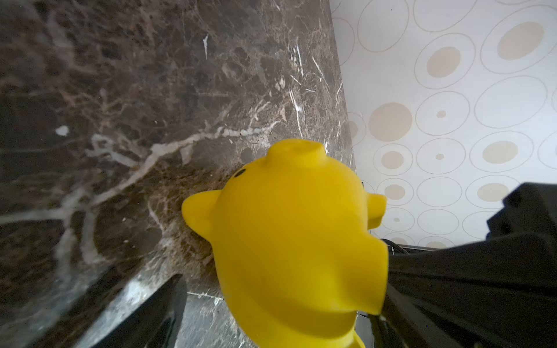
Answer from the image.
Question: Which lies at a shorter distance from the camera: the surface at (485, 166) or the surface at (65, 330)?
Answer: surface at (65, 330)

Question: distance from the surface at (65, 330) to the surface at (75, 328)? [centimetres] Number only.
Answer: 0.3

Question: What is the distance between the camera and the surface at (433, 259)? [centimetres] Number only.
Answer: 9.2

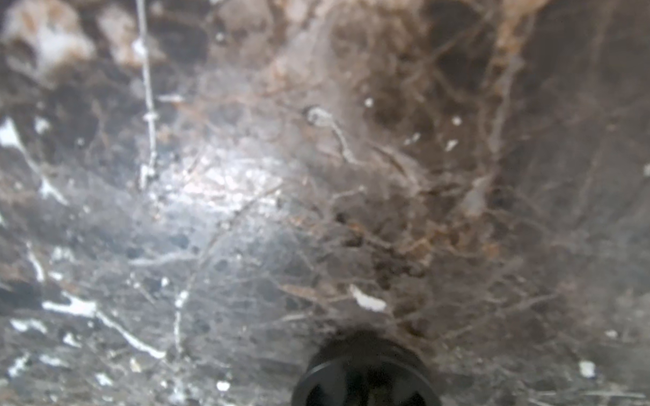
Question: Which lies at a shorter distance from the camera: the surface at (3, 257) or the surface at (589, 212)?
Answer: surface at (589, 212)

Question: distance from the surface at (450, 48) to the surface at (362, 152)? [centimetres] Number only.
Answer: 2.3

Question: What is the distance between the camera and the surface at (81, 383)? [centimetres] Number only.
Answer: 11.1

